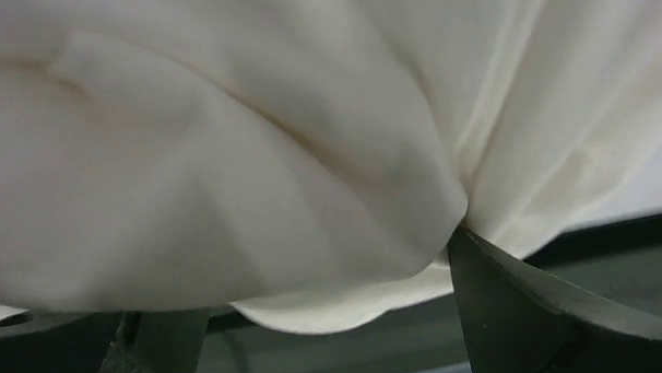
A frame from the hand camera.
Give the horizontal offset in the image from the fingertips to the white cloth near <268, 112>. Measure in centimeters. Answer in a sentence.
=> For the fingers to line up with the white cloth near <268, 112>, the hand should shift 1.5 cm to the left.
